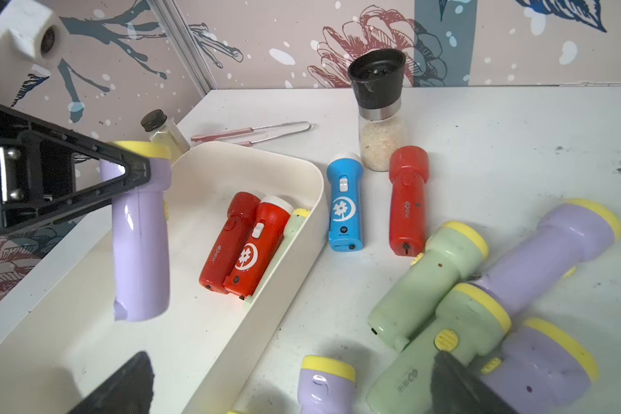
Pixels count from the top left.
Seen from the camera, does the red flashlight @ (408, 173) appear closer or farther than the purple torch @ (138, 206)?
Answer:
Farther.
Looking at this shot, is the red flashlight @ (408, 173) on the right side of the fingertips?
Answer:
Yes.
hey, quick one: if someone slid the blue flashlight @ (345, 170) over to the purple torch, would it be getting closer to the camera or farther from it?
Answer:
Closer.
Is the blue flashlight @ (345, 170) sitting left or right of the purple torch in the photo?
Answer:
Right.
